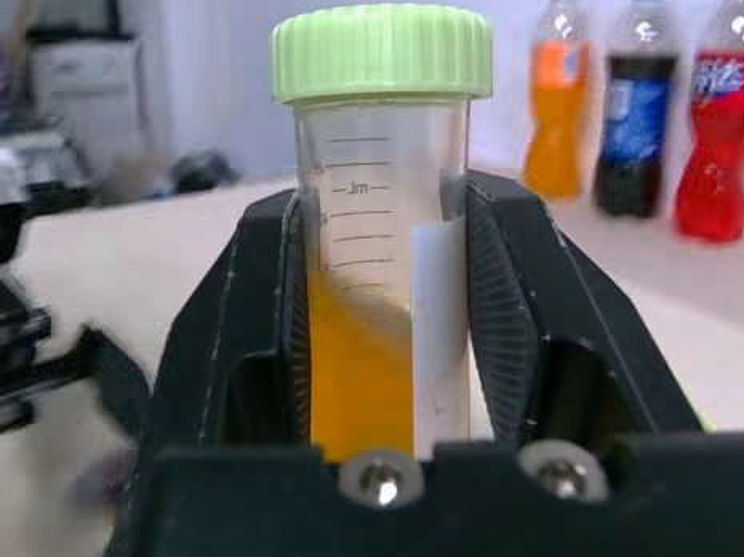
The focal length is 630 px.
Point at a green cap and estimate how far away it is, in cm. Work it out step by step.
Location: (367, 48)
Endpoints: (273, 54), (492, 49)
Size in pixels = sqrt((492 - 273)**2 + (54 - 49)**2) = 219 px
Physical size ~ 3.1 cm
Depth = focal length * physical size / size in pixels = 630 * 3.1 / 219 = 8.9 cm
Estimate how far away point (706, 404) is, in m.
0.363
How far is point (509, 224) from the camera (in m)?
0.084
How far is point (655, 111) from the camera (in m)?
0.632
